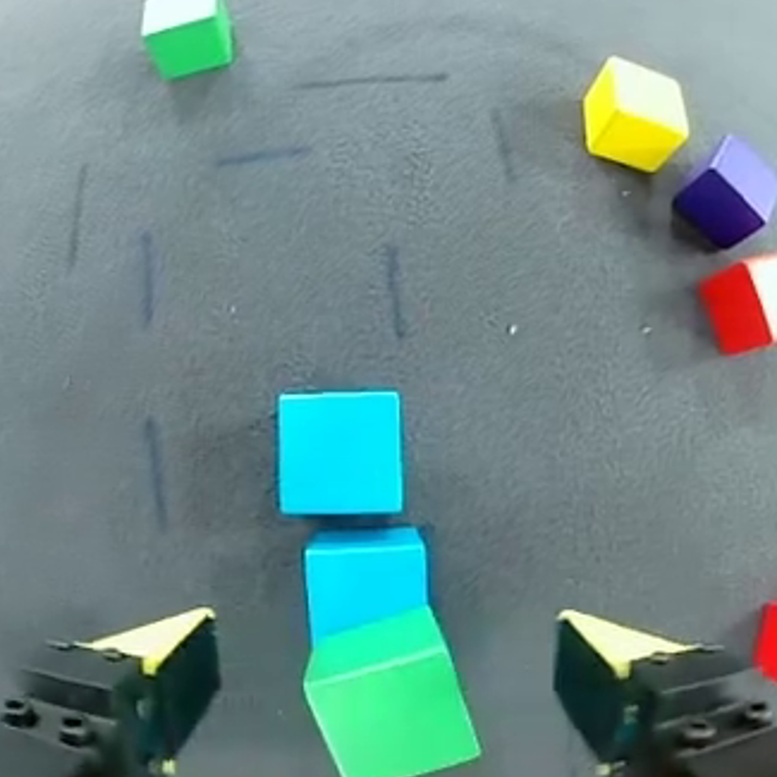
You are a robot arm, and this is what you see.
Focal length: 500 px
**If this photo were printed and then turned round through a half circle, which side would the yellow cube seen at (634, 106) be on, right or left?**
left

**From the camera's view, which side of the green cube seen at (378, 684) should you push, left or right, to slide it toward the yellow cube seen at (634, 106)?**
left

